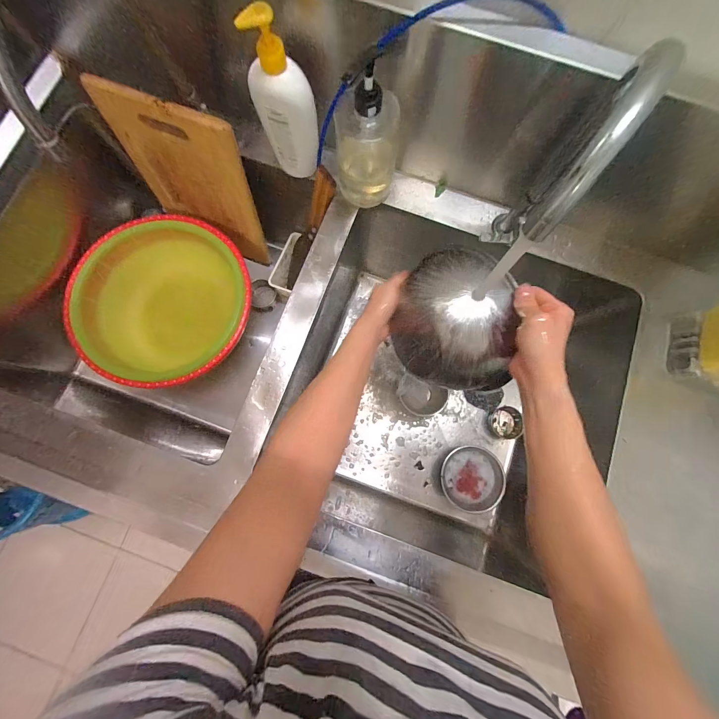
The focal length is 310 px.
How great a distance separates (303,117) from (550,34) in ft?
0.97

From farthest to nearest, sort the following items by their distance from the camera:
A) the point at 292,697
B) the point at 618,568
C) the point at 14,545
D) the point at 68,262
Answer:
the point at 14,545 → the point at 68,262 → the point at 618,568 → the point at 292,697

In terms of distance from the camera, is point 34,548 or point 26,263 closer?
point 26,263

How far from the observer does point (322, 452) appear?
312 mm

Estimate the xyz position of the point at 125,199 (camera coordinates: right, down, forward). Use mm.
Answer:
(-571, -389, 757)

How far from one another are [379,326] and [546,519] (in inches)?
11.00

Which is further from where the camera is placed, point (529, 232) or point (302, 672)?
point (529, 232)

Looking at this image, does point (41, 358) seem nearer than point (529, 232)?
No

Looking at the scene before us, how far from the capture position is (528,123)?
24.09 inches

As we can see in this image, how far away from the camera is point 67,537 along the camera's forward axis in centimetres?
115.9

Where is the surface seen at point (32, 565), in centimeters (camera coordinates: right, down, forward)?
(-114.7, 72.1, 108.9)

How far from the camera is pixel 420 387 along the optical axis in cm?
75.0

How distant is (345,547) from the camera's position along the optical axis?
42.5 cm

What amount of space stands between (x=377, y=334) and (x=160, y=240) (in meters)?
0.64

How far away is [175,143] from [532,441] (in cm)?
72.2

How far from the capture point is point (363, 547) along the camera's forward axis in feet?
1.40

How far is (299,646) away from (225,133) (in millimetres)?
619

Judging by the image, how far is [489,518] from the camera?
67.9 cm

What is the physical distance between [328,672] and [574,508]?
248 millimetres

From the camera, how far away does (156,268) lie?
74.6 cm

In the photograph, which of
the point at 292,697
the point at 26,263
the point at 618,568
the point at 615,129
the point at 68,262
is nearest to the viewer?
the point at 292,697

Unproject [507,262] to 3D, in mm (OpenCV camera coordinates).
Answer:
(147, -97, 309)

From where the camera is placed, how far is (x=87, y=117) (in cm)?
62.3
